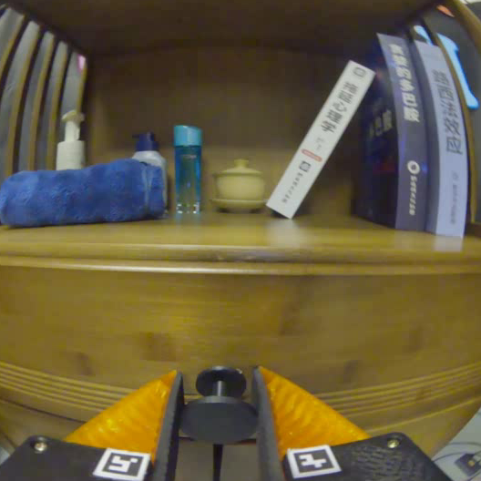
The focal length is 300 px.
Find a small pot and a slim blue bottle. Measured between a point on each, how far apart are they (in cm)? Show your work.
Small pot: pixel (238, 180), depth: about 37.6 cm
Slim blue bottle: pixel (186, 135), depth: about 37.4 cm
Difference in the image plane: about 10.5 cm
Depth difference = 37.6 - 37.4 = 0.2 cm
Distance = sqrt(difference in the image plane^2 + depth difference^2) = sqrt(10.5^2 + 0.2^2) = 10.5 cm
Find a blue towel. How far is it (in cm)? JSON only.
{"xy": [105, 192], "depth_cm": 25.0}
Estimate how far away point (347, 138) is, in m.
0.432
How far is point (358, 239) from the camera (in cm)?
18.2
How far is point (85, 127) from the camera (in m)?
0.451
